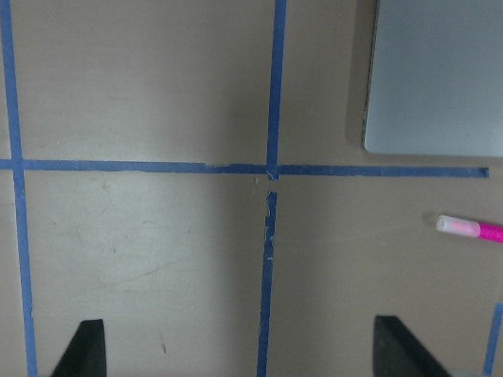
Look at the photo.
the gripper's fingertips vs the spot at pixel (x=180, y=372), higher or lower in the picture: Higher
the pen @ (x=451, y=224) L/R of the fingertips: Right
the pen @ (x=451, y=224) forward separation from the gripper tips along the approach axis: 26.3 centimeters
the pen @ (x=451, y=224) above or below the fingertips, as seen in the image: Above
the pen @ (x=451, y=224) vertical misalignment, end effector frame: Down: 2.6 centimeters
